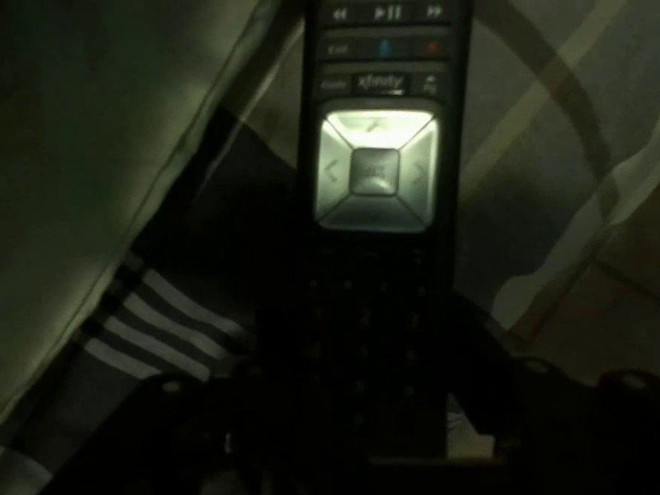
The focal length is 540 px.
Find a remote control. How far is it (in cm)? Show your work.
Location: (376, 178)
Edge pixels: (293, 222), (453, 231)
Span in the image = √((453 − 293)² + (231 − 222)²) = 160 px
True span ≈ 4.1 cm
Distance from the camera = focal length × true span / span in the image = 540 × 4.1 / 160 = 13.8 cm
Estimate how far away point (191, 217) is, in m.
0.178
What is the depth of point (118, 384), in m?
0.198
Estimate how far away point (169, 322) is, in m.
0.189
